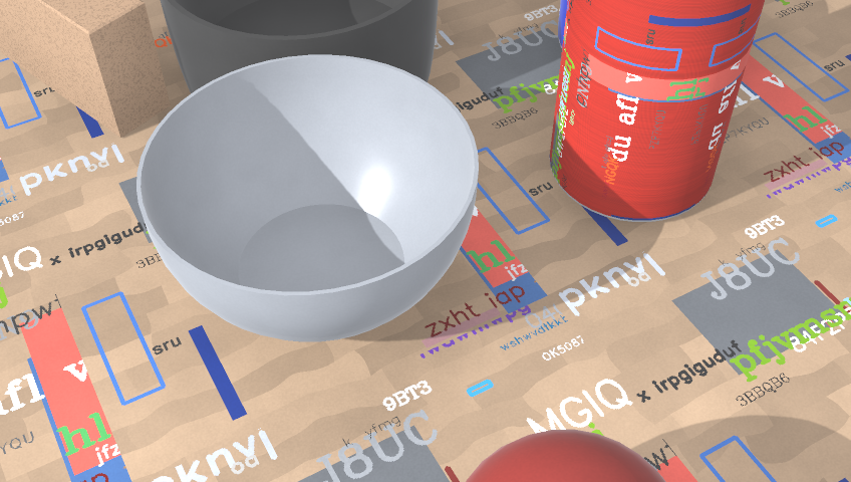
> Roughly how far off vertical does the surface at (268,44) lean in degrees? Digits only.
1
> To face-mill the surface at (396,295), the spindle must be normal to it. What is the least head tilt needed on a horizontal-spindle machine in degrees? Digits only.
7
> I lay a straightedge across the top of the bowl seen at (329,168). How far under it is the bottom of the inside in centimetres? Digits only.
5
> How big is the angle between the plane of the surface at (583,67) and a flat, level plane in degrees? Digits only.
90
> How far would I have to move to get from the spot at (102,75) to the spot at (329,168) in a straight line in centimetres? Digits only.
10
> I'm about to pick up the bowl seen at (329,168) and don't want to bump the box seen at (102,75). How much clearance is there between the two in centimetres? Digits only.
6
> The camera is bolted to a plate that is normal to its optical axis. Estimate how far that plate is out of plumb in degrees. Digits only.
49
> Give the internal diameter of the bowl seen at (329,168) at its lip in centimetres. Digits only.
11
